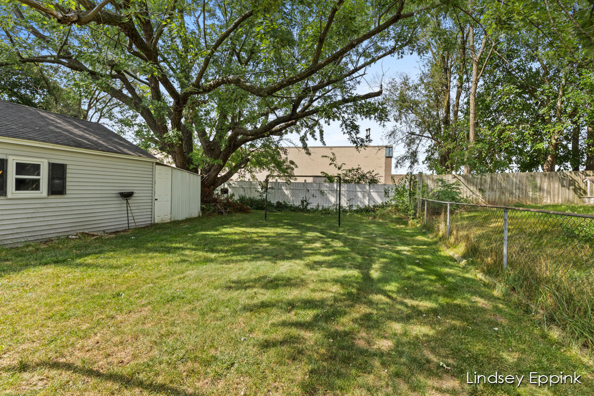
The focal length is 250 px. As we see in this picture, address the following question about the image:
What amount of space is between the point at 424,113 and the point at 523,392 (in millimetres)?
15674

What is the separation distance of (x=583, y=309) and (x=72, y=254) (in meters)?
7.69

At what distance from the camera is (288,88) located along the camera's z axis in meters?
9.54

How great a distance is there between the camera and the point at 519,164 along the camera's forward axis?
14.9 m

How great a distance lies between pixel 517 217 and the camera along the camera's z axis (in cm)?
418

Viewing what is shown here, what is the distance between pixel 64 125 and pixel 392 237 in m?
10.5

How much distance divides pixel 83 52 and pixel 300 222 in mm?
8948

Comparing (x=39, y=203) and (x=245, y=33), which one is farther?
(x=245, y=33)

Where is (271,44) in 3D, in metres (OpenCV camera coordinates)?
(-0.80, -4.74, 7.69)

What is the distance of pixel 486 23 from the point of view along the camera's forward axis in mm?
9398

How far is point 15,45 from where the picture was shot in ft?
30.1

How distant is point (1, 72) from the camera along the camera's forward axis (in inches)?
515

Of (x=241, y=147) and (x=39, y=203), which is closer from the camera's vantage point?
(x=39, y=203)

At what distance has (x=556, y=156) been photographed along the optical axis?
13.6 m

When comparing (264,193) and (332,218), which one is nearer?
(332,218)

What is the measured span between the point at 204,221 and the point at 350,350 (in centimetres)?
888

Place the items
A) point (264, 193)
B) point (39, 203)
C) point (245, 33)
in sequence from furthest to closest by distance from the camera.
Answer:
point (264, 193) > point (245, 33) > point (39, 203)

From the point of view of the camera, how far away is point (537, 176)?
34.5 feet

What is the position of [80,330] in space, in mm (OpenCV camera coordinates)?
(-2170, 1327, 2502)

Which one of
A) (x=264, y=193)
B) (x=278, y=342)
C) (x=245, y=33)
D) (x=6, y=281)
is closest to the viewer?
(x=278, y=342)

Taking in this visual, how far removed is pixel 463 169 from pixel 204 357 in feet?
50.8

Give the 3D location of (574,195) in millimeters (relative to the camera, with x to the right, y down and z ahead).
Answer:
(10942, -107, 9828)

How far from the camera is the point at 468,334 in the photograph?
2562mm
